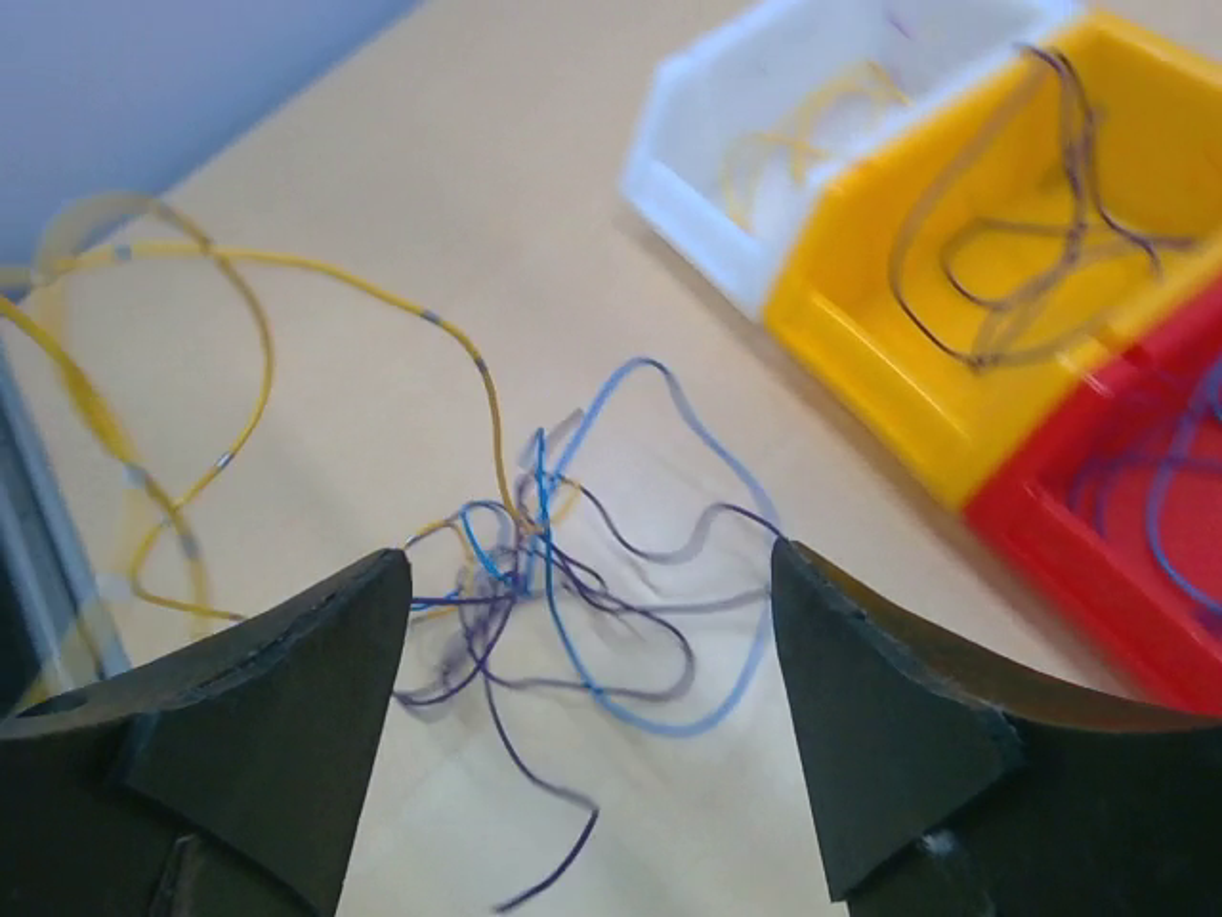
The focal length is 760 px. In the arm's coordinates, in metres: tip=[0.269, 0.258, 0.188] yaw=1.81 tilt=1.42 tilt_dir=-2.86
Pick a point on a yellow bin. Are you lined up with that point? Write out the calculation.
Yellow bin: at (951, 419)
Going straight down, the gripper lands at: (717, 734)
Error right in the image ≈ 0.100 m
Error up in the image ≈ 0.095 m
Image right, in the arm's axes = (cos(yaw), sin(yaw)) = (cos(1.81), sin(1.81)) = (-0.237, 0.972)
Image up, in the arm's axes = (-sin(yaw), cos(yaw)) = (-0.972, -0.237)
Move = error right × image right + error up × image up = 0.100 × (-0.237, 0.972) + 0.095 × (-0.972, -0.237) = (-0.116, 0.075) m
Target = tip + move = (0.269, 0.258) + (-0.116, 0.075) = (0.153, 0.333) m
Length of the move = √((-0.116)² + 0.075²) = 0.138 m
Lined up (within 0.02 m)? 0.138 ≥ 0.02, so no
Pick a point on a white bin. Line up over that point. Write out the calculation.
White bin: at (749, 75)
Going straight down, the gripper lands at: (717, 734)
Error right in the image ≈ 0.049 m
Error up in the image ≈ 0.308 m
Image right, in the arm's axes = (cos(yaw), sin(yaw)) = (cos(1.81), sin(1.81)) = (-0.237, 0.972)
Image up, in the arm's axes = (-sin(yaw), cos(yaw)) = (-0.972, -0.237)
Move = error right × image right + error up × image up = 0.049 × (-0.237, 0.972) + 0.308 × (-0.972, -0.237) = (-0.311, -0.025) m
Target = tip + move = (0.269, 0.258) + (-0.311, -0.025) = (-0.042, 0.233) m
Length of the move = √((-0.311)² + (-0.025)²) = 0.312 m
Already lined up (within 0.02 m)? 0.312 ≥ 0.02, so no
